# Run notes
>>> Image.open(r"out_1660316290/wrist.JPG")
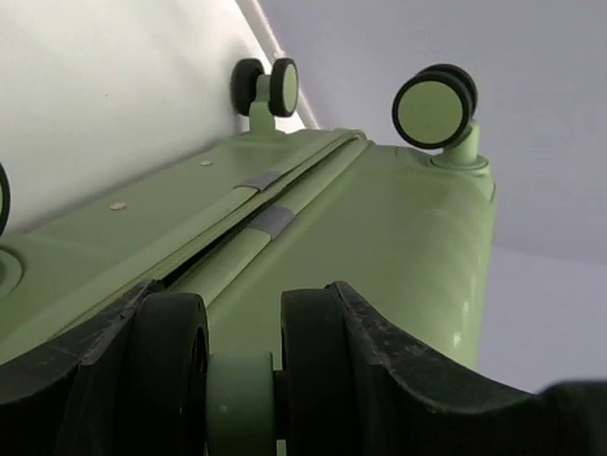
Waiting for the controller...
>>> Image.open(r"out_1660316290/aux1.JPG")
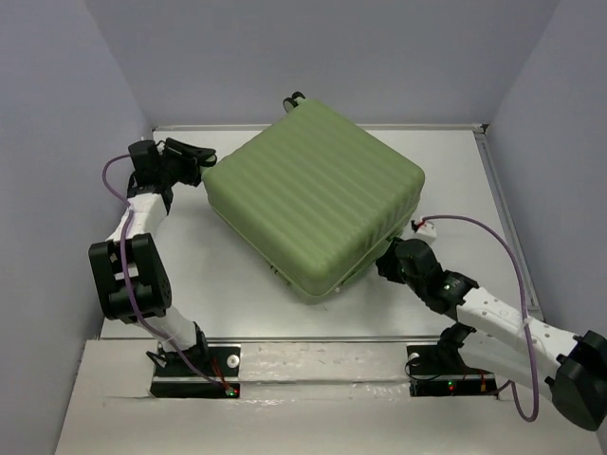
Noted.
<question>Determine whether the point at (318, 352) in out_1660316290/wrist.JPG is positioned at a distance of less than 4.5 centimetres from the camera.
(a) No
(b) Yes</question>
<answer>a</answer>
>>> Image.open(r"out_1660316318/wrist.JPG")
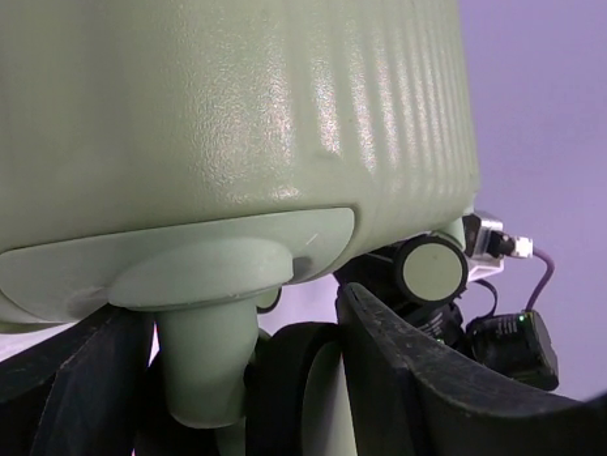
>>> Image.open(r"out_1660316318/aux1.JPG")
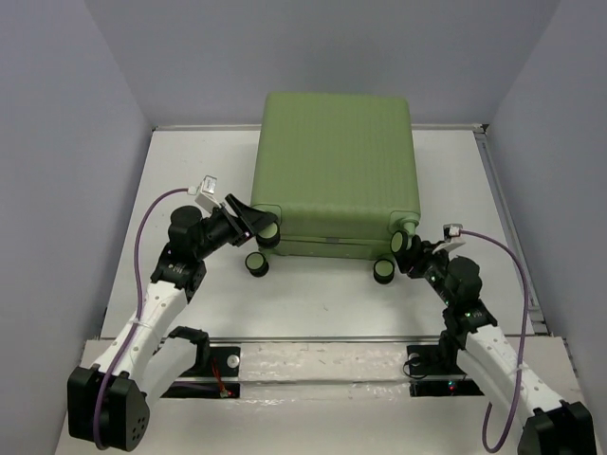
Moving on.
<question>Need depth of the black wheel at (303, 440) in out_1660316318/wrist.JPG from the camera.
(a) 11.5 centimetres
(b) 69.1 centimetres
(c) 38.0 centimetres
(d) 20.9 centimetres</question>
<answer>a</answer>
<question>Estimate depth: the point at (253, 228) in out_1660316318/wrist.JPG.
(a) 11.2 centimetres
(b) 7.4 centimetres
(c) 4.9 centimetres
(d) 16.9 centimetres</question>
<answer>a</answer>
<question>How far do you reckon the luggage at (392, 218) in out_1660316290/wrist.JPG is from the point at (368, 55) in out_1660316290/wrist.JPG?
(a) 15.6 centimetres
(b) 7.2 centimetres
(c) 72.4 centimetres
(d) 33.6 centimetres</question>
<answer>d</answer>
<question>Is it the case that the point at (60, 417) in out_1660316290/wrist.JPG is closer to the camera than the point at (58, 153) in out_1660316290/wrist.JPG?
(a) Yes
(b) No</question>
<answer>a</answer>
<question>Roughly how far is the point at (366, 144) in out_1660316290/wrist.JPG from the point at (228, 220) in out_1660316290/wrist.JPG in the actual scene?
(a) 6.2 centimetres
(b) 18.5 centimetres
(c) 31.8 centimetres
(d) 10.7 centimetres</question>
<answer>b</answer>
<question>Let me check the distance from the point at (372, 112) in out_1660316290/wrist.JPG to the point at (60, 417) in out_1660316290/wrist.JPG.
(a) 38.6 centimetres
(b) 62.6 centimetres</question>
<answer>b</answer>
